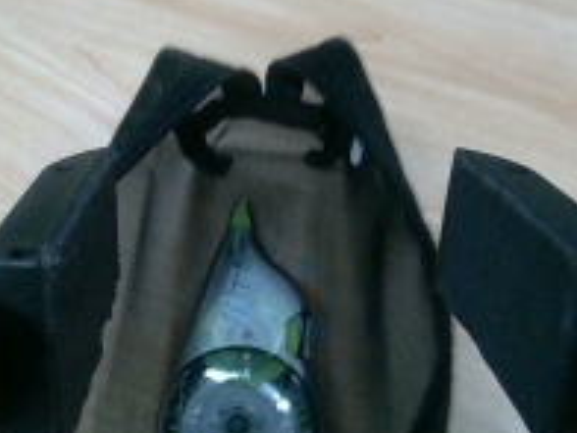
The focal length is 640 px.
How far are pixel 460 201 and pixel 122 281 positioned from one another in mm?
152

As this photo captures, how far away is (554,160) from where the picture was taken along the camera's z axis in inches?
9.84

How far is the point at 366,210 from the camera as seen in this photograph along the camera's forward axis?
9.25 inches

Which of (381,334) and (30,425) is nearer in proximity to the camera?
(30,425)

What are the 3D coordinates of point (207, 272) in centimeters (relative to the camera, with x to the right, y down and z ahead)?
(-2.9, 1.9, 22.4)

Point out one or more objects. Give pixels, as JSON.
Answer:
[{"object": "black fabric zip pouch", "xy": [287, 304]}, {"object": "green-and-clear correction tape dispenser", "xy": [242, 405]}]

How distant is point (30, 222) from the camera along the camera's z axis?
77mm

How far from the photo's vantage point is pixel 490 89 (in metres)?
0.266

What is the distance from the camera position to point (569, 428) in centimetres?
8.3

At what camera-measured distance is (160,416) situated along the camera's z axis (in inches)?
7.28

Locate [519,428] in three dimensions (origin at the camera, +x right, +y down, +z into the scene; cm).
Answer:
(6.8, 6.3, 20.3)

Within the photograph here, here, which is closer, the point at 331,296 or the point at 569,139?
the point at 331,296

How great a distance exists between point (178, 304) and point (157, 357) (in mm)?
19

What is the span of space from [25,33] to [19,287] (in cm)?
25.2

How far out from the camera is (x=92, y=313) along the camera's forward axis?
86 millimetres

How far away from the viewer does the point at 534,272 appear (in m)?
0.084

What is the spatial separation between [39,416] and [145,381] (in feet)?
0.451

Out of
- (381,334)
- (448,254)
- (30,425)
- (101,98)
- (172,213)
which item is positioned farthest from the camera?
(101,98)
